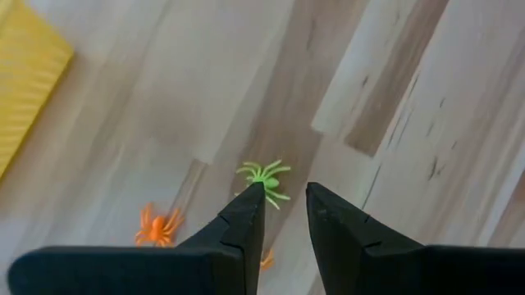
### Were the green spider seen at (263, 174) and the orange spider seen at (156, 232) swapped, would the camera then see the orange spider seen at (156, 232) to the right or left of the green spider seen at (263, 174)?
right

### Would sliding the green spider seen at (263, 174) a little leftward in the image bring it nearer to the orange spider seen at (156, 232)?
yes

